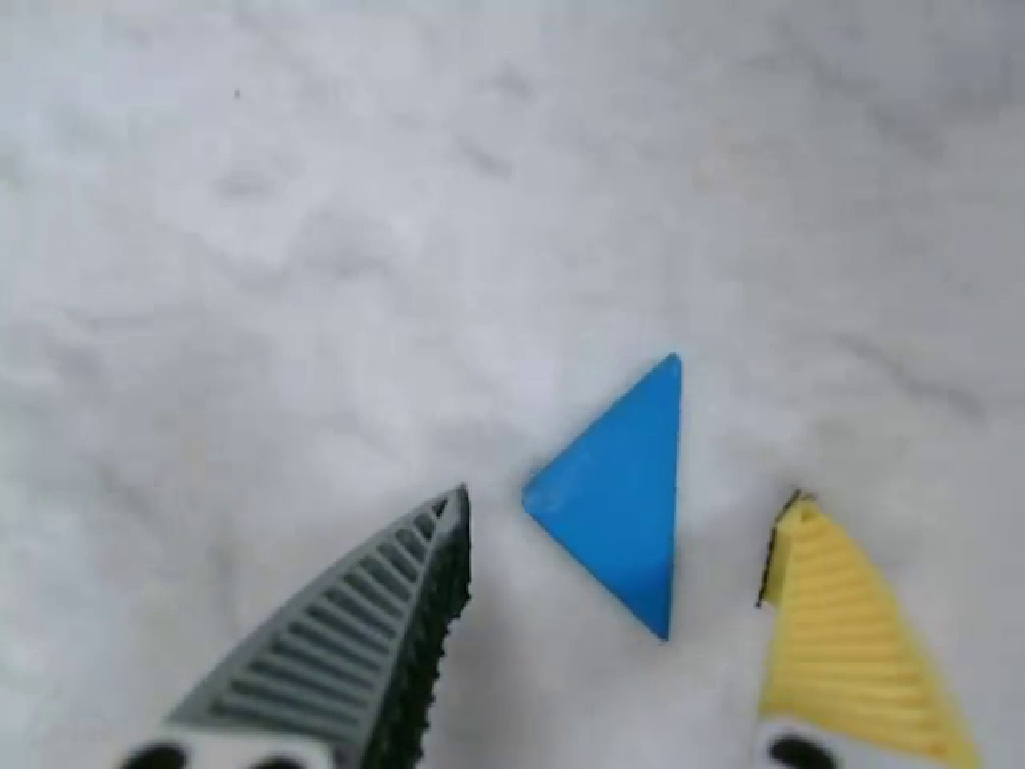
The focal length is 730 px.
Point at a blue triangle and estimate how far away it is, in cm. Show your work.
Pixel: (602, 497)
Edge pixels: (524, 490), (674, 496)
Size in the image = √((674 - 524)² + (496 - 490)²) = 150 px
Physical size ≈ 2.4 cm
Depth = focal length · physical size / size in the image = 730 · 2.4 / 150 = 11.7 cm
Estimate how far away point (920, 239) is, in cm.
10.3
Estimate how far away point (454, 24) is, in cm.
9.9
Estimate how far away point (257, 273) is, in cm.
11.2
